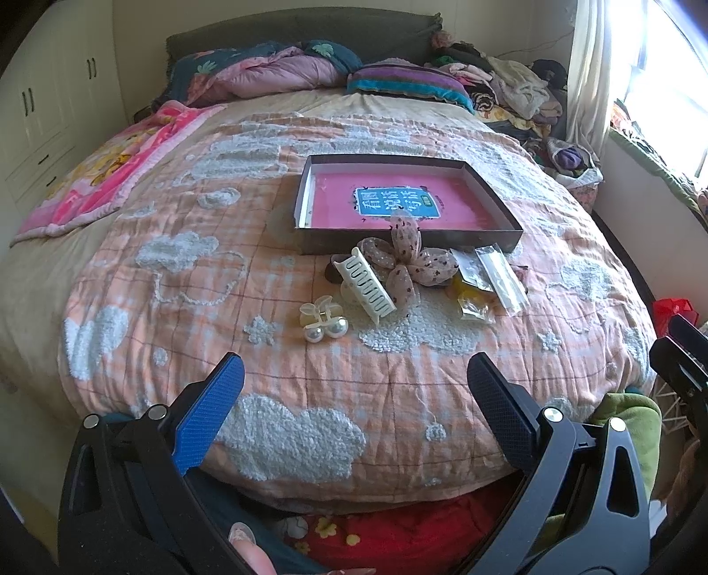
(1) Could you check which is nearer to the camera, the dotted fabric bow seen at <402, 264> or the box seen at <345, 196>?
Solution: dotted fabric bow
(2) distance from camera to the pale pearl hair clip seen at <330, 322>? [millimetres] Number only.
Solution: 252
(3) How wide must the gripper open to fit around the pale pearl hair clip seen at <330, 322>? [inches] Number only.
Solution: 1.7
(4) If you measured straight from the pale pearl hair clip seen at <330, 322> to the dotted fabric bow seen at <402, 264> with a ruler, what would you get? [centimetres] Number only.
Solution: 9.9
